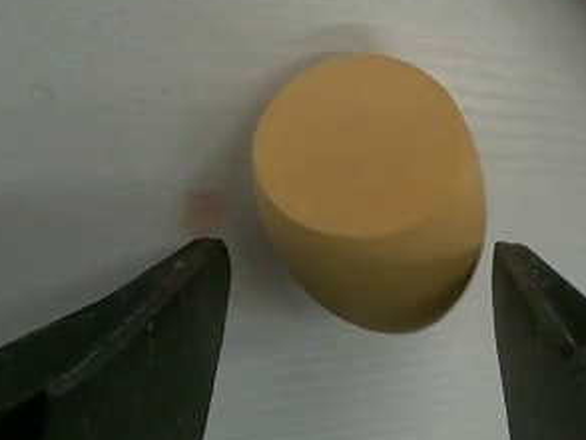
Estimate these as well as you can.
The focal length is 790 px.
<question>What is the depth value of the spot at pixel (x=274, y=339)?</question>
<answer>17.3cm</answer>
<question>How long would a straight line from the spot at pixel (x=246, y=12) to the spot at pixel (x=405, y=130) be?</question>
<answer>3.8cm</answer>
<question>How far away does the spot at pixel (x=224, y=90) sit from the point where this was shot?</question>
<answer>14.8cm</answer>
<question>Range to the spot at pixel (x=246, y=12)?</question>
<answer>14.3cm</answer>
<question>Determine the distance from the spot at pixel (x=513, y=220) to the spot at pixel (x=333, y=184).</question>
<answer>6.3cm</answer>
